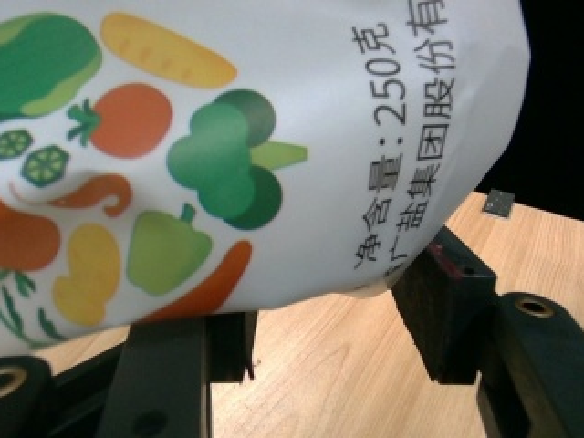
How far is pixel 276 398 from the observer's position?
0.612 feet

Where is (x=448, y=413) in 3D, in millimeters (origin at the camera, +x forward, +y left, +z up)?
(183, -72, -90)

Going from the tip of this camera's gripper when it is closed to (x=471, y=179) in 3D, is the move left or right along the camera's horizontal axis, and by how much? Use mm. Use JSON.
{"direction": "right", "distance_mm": 23}

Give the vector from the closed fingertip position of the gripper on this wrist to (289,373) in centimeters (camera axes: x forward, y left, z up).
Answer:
(8.5, 1.0, -7.0)

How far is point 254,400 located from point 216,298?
143 mm

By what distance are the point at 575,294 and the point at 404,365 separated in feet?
0.448

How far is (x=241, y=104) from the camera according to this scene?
2.15 inches

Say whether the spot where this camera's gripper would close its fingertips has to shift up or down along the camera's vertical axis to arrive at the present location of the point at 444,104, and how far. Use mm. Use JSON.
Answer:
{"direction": "up", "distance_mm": 25}

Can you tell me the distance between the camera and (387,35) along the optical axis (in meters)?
0.058

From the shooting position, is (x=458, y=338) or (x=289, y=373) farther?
(x=289, y=373)

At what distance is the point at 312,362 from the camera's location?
0.205 m

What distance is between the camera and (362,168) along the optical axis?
5.9 cm

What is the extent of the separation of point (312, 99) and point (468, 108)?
26mm

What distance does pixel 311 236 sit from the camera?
0.062 meters

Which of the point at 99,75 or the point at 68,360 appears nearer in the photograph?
the point at 99,75

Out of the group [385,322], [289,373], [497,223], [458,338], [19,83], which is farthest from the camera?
[497,223]

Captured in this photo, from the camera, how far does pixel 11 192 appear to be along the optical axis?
0.050m

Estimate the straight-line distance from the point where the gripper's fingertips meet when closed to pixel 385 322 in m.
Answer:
0.136

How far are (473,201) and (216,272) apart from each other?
1.105ft

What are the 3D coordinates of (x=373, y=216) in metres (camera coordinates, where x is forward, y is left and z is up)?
(0.064, -0.013, 0.000)

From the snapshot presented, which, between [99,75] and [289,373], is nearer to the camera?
[99,75]

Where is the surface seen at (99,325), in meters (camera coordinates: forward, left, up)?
(0.061, 0.030, -0.016)

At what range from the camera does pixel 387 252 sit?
0.069m

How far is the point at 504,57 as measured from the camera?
0.063m

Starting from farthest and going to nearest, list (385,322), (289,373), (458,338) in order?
(385,322)
(289,373)
(458,338)

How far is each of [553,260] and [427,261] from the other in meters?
0.260
